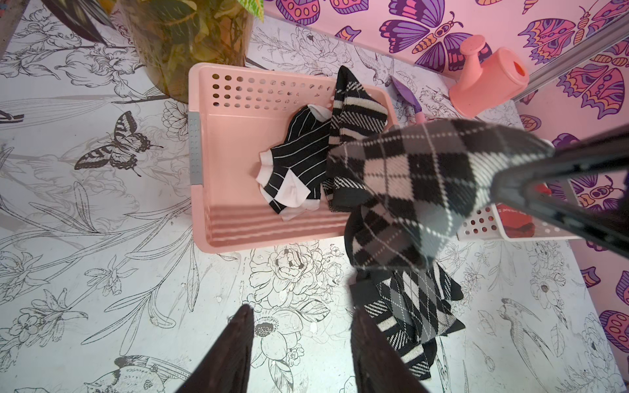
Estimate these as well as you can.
what's the side-to-side gap from the fingers to the pink basket near [231, 153]
Reply in plain English.
=> Around 0.106 meters to the left.
How far from the camera would you say the pink basket near [231, 153] is? Reply in plain English.
=> 0.323 meters from the camera.
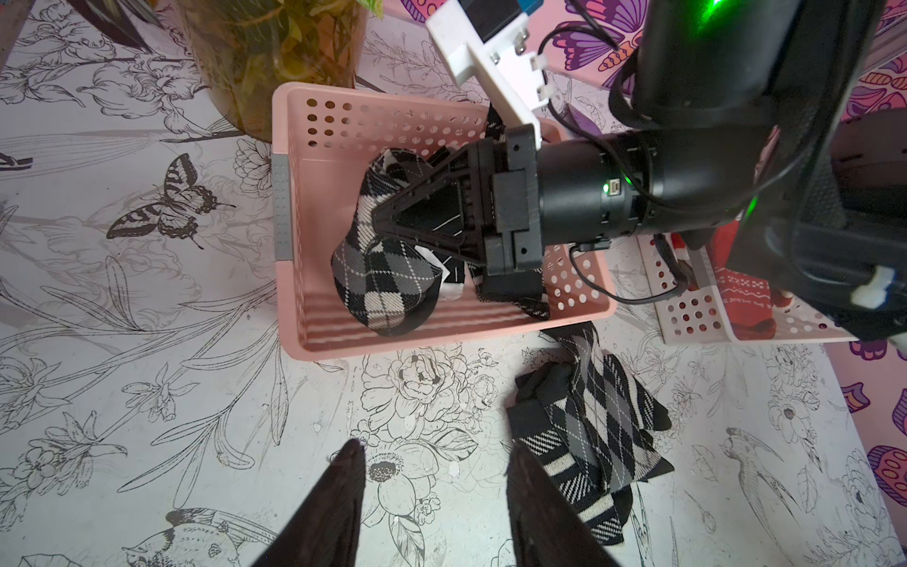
what's the side-to-side gap from the fingers to the black-and-white argyle sock near [383, 285]
Reply in plain English.
=> Around 0.038 meters to the left.
How far from the camera would you say the black-and-white argyle sock near [383, 285] is? Reply in plain English.
=> 0.221 meters from the camera.
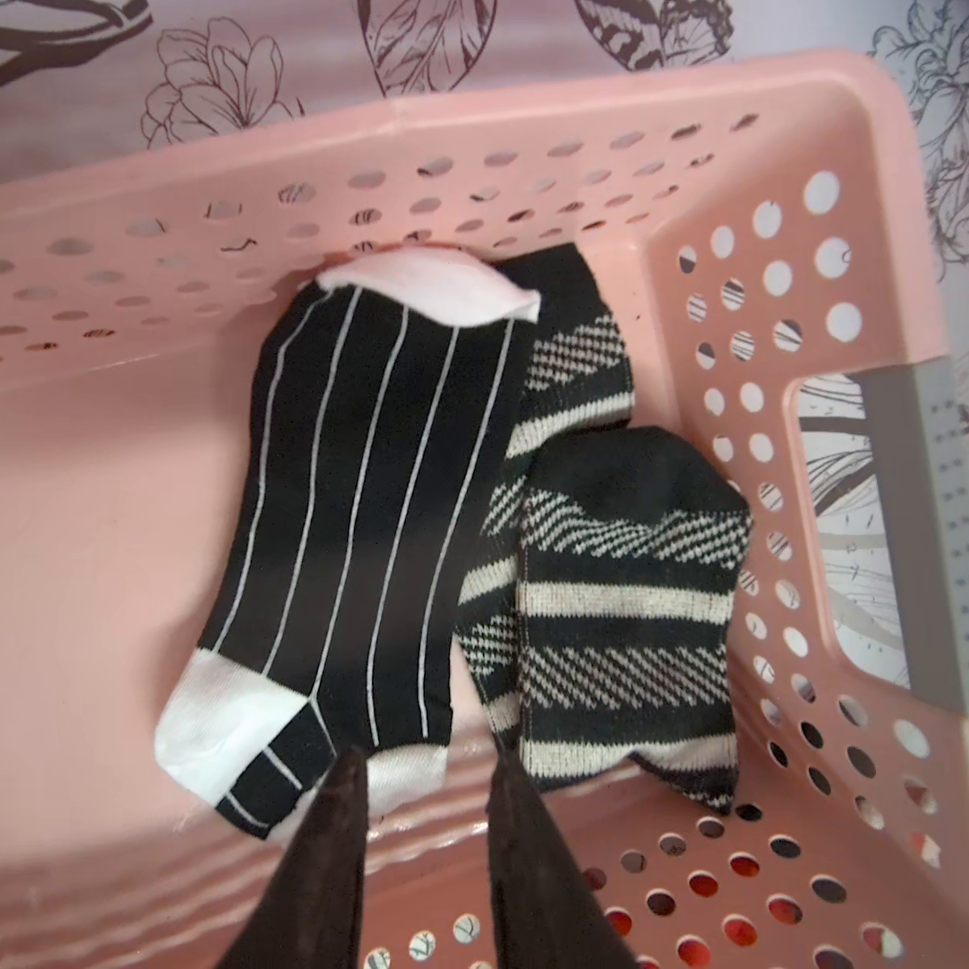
what's the side-to-side gap from the fingers to the pink basket near [18, 502]
Reply in plain English.
=> Around 0.125 meters to the left.
How far from the camera would you say the pink basket near [18, 502] is? Reply in plain English.
=> 0.164 meters from the camera.
